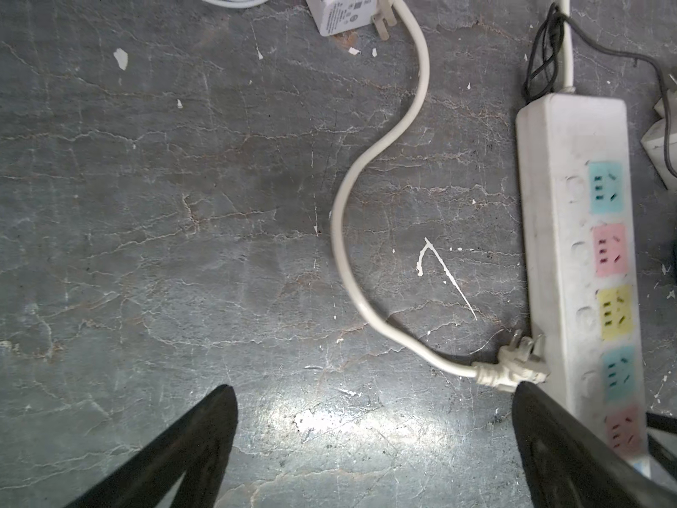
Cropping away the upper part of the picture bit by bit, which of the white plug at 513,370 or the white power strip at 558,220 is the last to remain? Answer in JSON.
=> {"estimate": "the white plug"}
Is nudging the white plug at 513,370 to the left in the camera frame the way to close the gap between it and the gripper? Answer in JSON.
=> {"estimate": "yes"}
